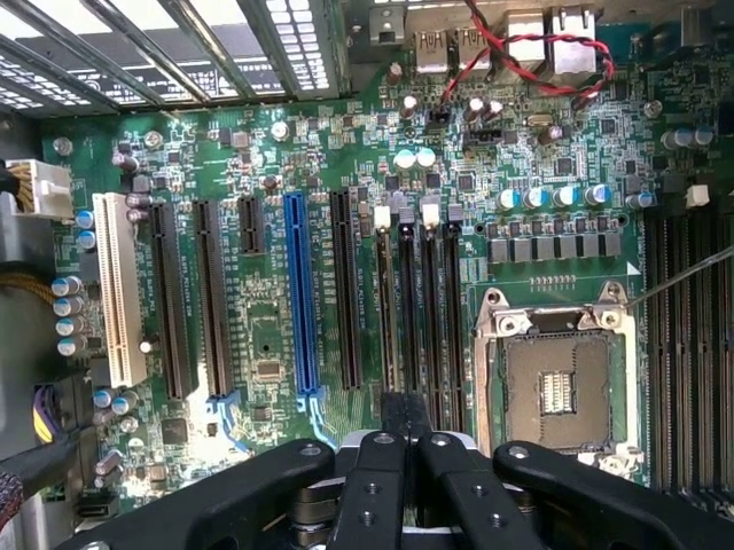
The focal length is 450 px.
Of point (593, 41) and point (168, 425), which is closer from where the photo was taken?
point (593, 41)

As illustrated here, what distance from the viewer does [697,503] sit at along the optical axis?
8.23 inches

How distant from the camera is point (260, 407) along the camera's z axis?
21.5 centimetres

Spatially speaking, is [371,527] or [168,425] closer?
[371,527]

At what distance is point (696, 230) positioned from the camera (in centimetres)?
20.7

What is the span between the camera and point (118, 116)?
0.21m

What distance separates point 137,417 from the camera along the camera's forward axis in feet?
0.71

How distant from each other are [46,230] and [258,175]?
0.10 meters

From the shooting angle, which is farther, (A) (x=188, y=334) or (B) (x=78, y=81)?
(A) (x=188, y=334)

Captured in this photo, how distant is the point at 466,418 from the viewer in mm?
213

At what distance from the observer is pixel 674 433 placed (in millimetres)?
215

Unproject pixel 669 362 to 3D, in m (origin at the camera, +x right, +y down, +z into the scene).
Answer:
(0.145, 0.039, 0.213)

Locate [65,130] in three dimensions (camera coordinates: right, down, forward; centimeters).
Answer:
(-13.9, -7.0, 20.7)

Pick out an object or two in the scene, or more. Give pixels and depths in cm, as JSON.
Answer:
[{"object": "motherboard", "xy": [264, 331], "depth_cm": 21.4}]

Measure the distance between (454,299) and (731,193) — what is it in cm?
13.3

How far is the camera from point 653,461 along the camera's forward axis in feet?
0.71

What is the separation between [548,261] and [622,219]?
0.04 meters

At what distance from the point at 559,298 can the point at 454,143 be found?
3.43 inches
